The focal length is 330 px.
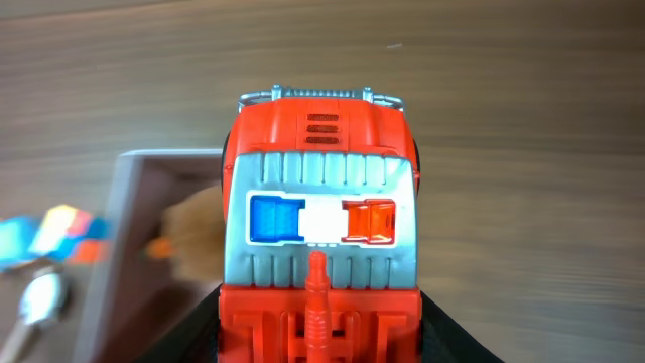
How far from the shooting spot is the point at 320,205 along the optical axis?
7.2cm

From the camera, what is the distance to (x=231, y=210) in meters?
0.072

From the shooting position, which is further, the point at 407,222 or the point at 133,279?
the point at 133,279

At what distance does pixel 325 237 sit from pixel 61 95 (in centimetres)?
54.9

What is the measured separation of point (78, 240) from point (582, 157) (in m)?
0.531

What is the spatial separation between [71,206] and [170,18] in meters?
0.289

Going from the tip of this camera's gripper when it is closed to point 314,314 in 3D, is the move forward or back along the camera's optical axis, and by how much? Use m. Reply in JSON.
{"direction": "back", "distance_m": 0.030}

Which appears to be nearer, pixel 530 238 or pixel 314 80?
pixel 530 238

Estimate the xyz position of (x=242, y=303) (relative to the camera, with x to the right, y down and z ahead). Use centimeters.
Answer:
(-1.6, 2.6, 6.9)

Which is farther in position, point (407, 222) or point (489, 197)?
point (489, 197)

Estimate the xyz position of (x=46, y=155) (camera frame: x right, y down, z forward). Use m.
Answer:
(-0.365, -0.033, 0.433)

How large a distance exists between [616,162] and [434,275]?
0.212 metres

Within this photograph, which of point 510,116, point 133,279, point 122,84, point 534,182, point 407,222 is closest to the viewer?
point 407,222

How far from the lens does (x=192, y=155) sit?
12.12 inches

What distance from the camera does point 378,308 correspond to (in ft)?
0.229

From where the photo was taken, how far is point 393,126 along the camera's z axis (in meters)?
0.080

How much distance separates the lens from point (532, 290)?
30.1 cm

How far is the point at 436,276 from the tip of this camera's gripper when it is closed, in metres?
0.258

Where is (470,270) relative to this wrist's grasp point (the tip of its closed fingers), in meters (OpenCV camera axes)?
(0.146, 0.053, 0.220)

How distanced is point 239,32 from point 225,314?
0.443m

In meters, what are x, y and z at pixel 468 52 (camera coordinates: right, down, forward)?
(0.173, -0.148, 0.378)

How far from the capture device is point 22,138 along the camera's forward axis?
44.7 cm

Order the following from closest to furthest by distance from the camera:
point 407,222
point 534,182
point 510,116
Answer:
point 407,222, point 534,182, point 510,116

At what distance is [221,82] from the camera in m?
0.421

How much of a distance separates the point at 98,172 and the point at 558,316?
0.529 m

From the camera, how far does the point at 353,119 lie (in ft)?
0.258

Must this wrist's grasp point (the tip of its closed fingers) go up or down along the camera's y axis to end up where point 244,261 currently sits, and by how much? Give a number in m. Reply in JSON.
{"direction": "up", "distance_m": 0.017}
